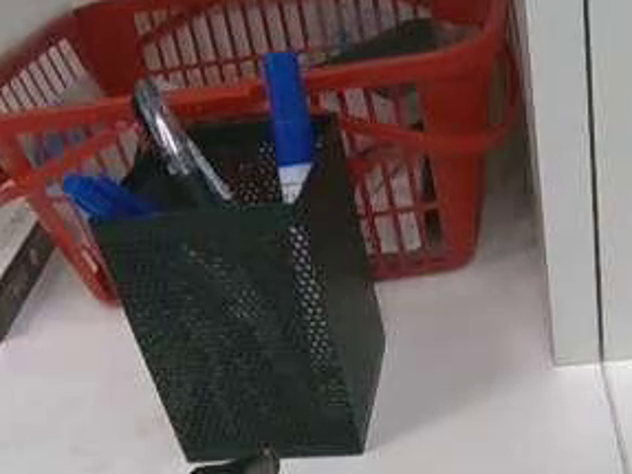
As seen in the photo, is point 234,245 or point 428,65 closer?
point 234,245

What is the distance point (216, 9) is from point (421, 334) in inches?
9.64

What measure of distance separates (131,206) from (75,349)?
15.9cm

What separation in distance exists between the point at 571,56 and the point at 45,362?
0.928ft

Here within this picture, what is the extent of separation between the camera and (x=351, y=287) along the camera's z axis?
32.6 centimetres

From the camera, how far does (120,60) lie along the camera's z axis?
52.4 cm

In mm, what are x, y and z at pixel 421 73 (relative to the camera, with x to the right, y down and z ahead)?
(42, -65, 342)

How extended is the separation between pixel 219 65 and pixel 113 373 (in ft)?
0.69

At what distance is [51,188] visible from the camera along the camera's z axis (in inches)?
15.80

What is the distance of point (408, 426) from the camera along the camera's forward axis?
0.33 meters

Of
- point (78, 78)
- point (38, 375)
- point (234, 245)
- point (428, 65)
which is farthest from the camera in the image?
point (78, 78)

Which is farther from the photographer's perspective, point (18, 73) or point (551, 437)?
point (18, 73)

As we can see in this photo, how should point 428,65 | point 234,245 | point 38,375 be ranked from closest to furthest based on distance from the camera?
point 234,245, point 428,65, point 38,375

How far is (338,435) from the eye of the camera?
0.32 meters

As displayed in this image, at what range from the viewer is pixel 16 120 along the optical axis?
376 mm

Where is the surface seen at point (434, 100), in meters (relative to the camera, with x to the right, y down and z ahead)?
(0.049, -0.056, 0.352)

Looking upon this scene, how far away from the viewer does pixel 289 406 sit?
12.50 inches

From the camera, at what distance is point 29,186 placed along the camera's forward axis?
1.286 feet

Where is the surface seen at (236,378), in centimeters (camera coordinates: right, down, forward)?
(-2.8, 5.1, 31.4)

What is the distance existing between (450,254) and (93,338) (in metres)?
0.18

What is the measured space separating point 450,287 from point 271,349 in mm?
126

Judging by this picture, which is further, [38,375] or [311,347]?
[38,375]

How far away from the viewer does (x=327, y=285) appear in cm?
29.7
